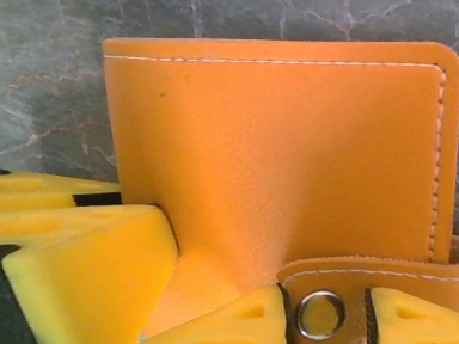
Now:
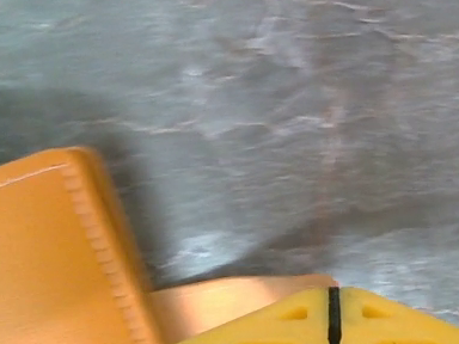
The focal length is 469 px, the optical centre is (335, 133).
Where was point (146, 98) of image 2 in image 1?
out of view
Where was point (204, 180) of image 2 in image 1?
out of view
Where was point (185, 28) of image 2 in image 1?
out of view
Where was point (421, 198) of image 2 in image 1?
out of view
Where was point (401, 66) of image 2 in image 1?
out of view
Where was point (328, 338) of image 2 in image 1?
on the gripper
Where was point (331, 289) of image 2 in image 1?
on the gripper
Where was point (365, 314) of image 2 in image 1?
on the gripper
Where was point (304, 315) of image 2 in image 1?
on the gripper
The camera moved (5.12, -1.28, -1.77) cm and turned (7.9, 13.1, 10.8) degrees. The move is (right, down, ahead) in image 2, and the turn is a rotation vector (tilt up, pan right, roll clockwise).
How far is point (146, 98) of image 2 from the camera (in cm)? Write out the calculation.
Match in image 1: out of view, so can't triangulate
Estimated depth ~ 11.2 cm
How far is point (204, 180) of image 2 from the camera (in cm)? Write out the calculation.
Match in image 1: out of view, so can't triangulate
Estimated depth ~ 11.5 cm
